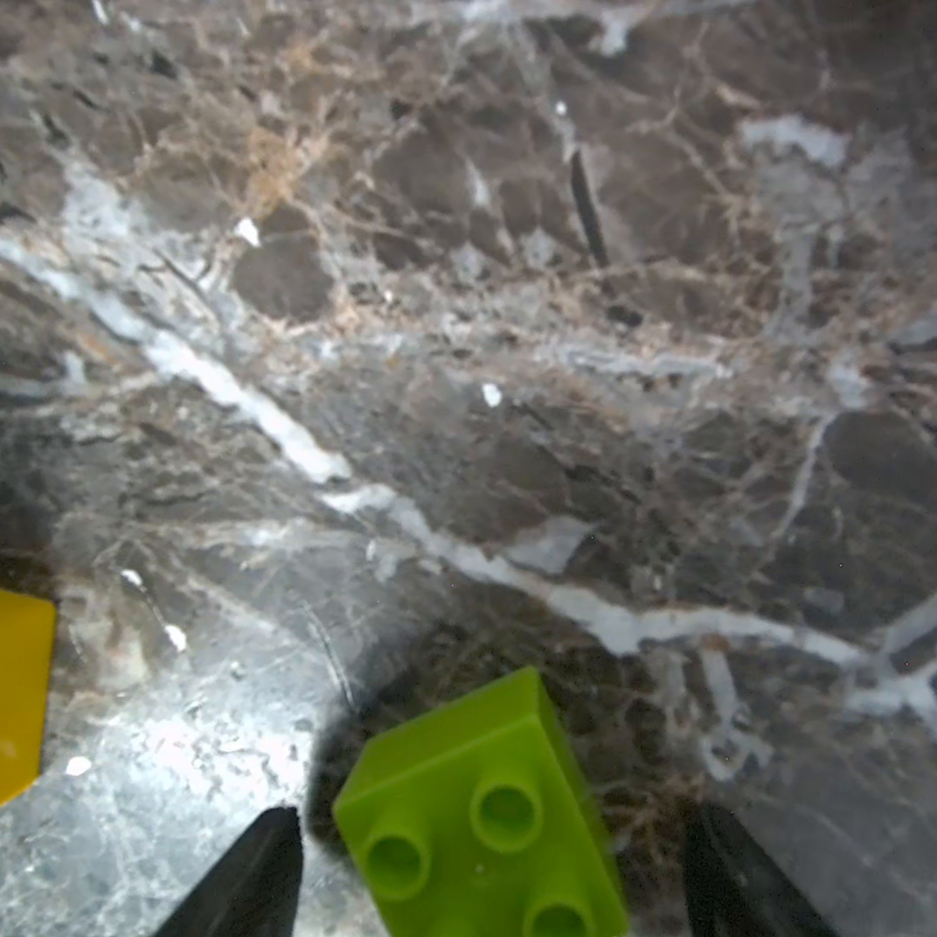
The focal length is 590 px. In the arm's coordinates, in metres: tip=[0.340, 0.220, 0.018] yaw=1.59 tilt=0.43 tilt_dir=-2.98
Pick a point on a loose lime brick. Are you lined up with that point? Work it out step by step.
Loose lime brick: at (478, 850)
Going straight down, the gripper lands at: (485, 833)
Error right in the image ≈ -0.001 m
Error up in the image ≈ 0.007 m (as if seen from straight overhead; perspective puts the point's pixel below the landing spot)
Image right, in the arm's axes = (cos(yaw), sin(yaw)) = (cos(1.59), sin(1.59)) = (-0.019, 1.000)
Image up, in the arm's axes = (-sin(yaw), cos(yaw)) = (-1.000, -0.019)
Move = error right * image right + error up * image up = -0.001 * (-0.019, 1.000) + 0.007 * (-1.000, -0.019) = (-0.007, -0.001) m
Goal = tip + move = (0.340, 0.220) + (-0.007, -0.001) = (0.333, 0.219) m
Distance to move = sqrt((-0.007)^2 + (-0.001)^2) = 0.007 m
Lined up (within 0.02 m)? 0.007 < 0.02, so yes
